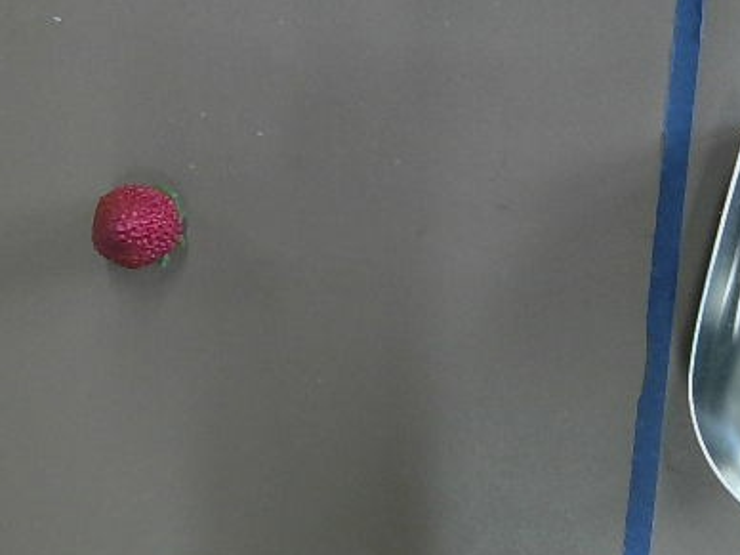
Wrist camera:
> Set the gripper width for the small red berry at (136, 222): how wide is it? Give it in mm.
~32 millimeters
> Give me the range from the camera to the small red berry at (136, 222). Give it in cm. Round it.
~32 centimeters
